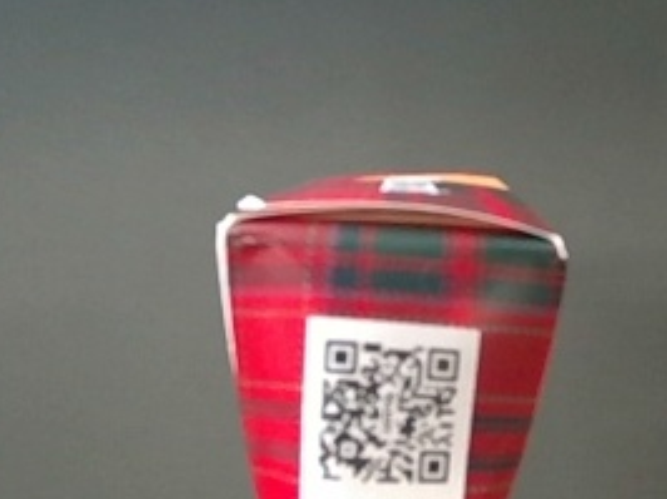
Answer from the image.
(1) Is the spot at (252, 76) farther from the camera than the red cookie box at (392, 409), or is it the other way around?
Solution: the spot at (252, 76)
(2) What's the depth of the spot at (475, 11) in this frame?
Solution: 48.1 cm
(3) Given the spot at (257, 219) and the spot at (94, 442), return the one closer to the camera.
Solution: the spot at (257, 219)
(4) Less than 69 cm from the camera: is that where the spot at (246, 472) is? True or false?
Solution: true
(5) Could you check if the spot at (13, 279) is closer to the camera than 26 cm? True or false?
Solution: false
